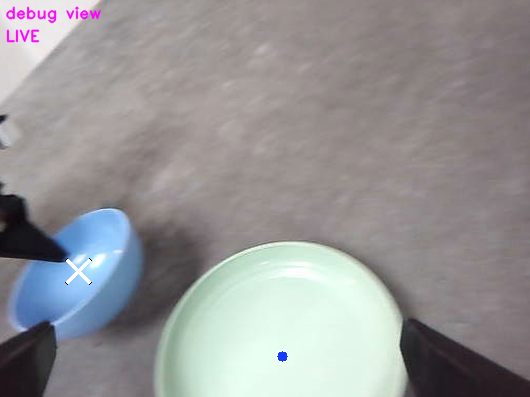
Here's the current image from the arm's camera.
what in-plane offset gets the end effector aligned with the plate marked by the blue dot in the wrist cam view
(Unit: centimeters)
right by 4.5; down by 17.3
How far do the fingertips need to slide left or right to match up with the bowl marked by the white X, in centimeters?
left by 15.5
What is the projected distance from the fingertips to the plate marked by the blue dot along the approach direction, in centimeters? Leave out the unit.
22.0
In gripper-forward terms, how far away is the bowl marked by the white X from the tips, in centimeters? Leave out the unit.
33.2
